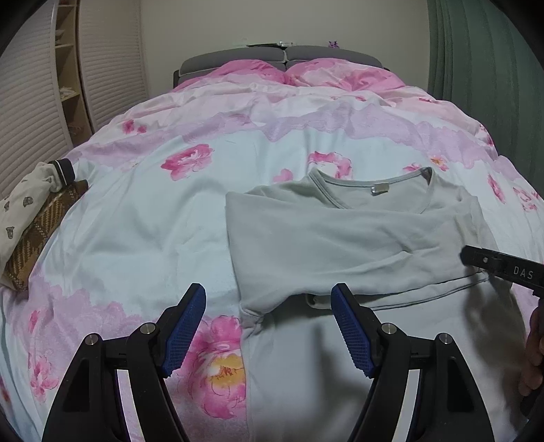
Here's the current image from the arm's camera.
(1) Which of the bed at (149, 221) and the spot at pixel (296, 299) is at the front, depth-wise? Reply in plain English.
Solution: For the bed at (149, 221) versus the spot at pixel (296, 299), closer to the camera is the spot at pixel (296, 299).
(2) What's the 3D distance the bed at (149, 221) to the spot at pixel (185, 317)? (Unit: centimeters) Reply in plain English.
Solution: As the crow flies, the bed at (149, 221) to the spot at pixel (185, 317) is 16.0 cm.
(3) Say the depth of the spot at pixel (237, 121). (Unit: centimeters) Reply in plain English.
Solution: The depth of the spot at pixel (237, 121) is 38.3 cm.
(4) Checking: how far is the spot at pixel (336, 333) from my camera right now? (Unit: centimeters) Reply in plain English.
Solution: In camera coordinates, the spot at pixel (336, 333) has a depth of 13.5 cm.
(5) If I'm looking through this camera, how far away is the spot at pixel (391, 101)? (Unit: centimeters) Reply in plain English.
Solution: The spot at pixel (391, 101) sits 50.3 cm from the camera.
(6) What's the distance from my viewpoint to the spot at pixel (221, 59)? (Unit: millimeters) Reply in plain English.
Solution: The distance between the lens and the spot at pixel (221, 59) is 1341 mm.
